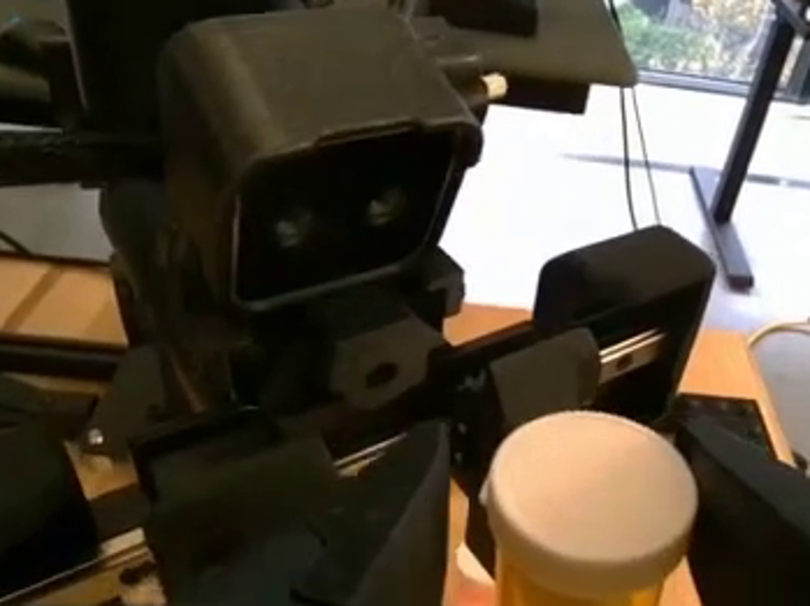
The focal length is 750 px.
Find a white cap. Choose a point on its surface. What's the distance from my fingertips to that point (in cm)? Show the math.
Where the fingertips would meet: at (575, 449), depth ≈ 10.9 cm
White cap: at (588, 493), depth ≈ 9.4 cm
Ahead = object depth - fingertip depth = 9.4 - 10.9 = -1.5 cm
Right of the fingertips ≈ 0.0 cm
Down from the fingertips ≈ 0.3 cm
Total distance = √(ahead² + right² + down²) = √((-1.5)² + 0.0² + 0.3²) = 1.5 cm
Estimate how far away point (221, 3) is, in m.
0.179
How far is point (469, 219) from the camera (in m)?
2.366
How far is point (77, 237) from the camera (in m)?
0.618
